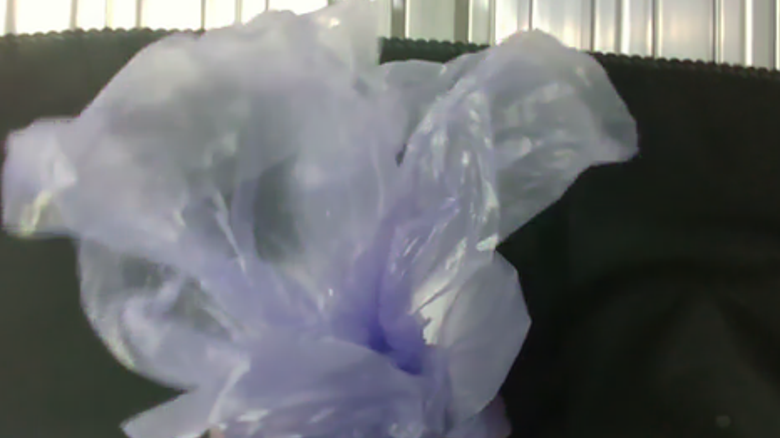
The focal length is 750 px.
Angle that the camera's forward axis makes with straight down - 4°
